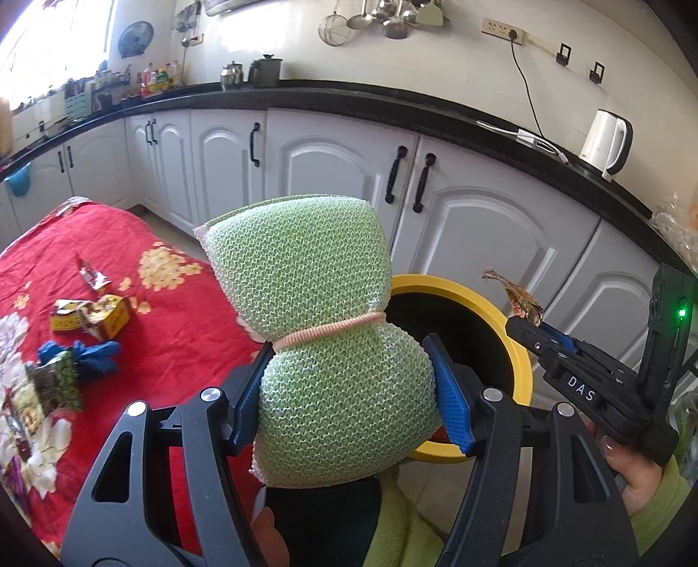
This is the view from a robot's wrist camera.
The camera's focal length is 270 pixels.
Query: Tell me how far into the scene the surface at [320, 271] sits, measured from the camera.
A: 48 mm B: 23 mm C: 11 mm D: 98 mm
Result: D
Query: Tell me how far into the scene the surface at [255, 120] sits, measured from the camera.
A: 2243 mm B: 1154 mm C: 593 mm D: 305 mm
Result: C
Query: Tell me how far into the scene the surface at [196, 169] sits, measured from the camera.
A: 171 mm B: 374 mm C: 821 mm
Result: C
Query: Tell me how far into the scene the surface at [217, 339] sits, measured from the camera.
A: 118 mm B: 208 mm
Result: B
Query: Tell me how far into the scene the surface at [381, 300] sits, measured from the camera.
A: 102 mm B: 149 mm C: 217 mm
Result: A
